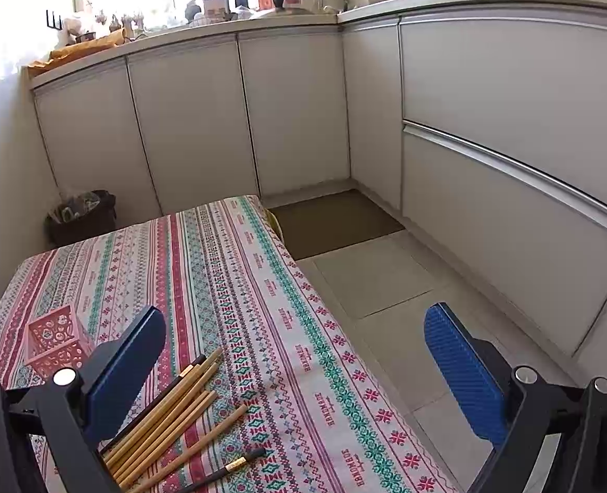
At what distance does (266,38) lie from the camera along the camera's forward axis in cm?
96.9

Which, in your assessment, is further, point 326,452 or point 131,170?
point 131,170

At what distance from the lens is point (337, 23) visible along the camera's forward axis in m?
0.995

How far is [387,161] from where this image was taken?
1.056 m

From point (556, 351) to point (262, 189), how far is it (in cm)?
116.0

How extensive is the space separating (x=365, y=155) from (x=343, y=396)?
104.0cm

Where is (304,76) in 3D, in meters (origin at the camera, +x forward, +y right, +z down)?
(1.086, 0.005, -0.635)

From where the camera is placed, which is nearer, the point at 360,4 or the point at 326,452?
the point at 326,452

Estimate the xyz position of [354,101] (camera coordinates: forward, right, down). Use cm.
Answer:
(113.2, 20.1, -55.2)

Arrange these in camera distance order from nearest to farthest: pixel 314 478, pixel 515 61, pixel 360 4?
pixel 314 478
pixel 515 61
pixel 360 4

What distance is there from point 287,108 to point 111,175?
720mm

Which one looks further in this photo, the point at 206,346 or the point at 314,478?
the point at 206,346

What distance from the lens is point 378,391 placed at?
30.8 centimetres

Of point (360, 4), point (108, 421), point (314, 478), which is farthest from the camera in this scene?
point (360, 4)

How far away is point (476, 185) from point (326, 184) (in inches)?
29.94

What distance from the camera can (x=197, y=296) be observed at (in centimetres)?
46.1

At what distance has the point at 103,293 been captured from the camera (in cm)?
47.1

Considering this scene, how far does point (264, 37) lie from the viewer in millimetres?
965

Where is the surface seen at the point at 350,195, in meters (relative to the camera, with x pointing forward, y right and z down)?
(1.398, 0.208, -0.225)

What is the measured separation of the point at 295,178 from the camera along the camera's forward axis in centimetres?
130.1

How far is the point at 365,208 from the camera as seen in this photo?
1.294 metres

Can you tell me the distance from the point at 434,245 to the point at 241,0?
146.8 cm

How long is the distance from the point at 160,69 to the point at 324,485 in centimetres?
118.1
